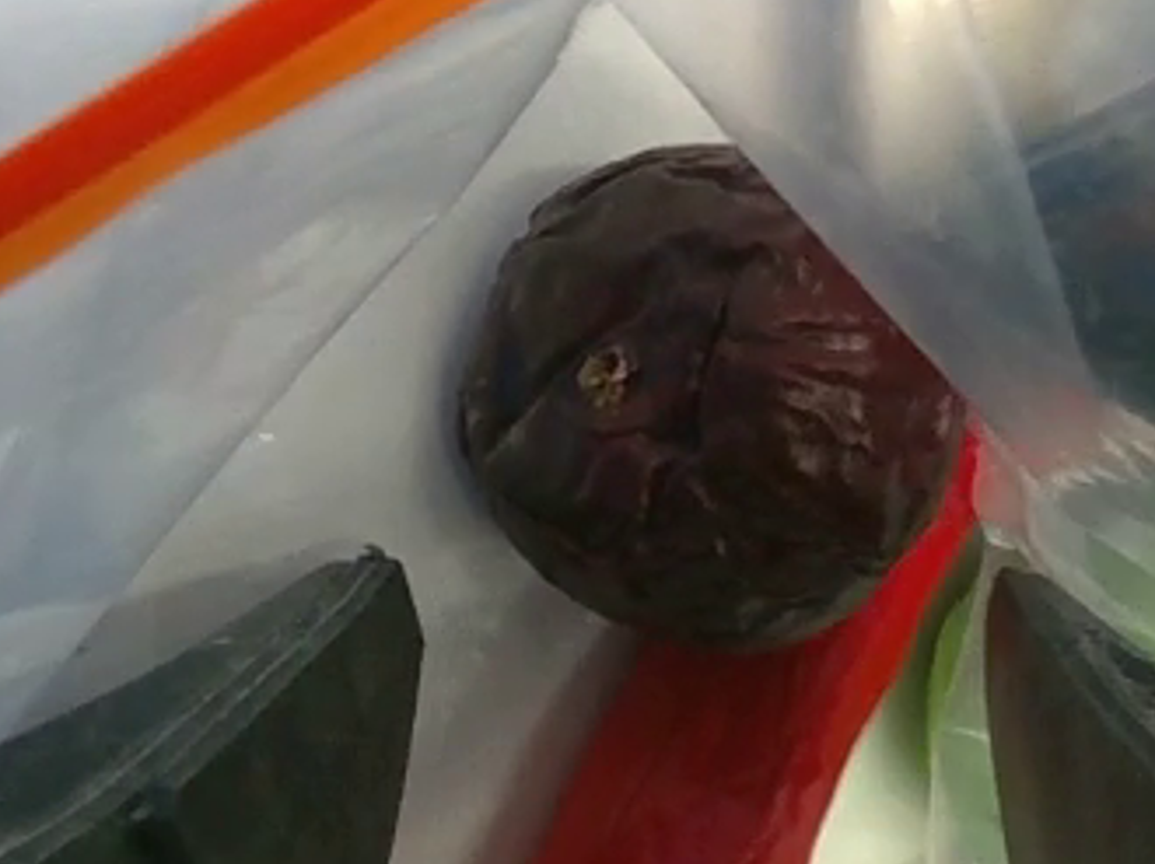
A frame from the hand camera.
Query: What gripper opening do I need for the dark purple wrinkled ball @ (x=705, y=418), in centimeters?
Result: 5.0 centimeters.
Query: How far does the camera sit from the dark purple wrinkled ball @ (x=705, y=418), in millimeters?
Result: 148 millimeters.
